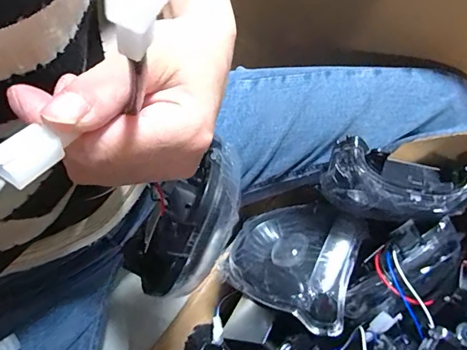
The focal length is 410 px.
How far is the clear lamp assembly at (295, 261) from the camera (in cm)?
40.8
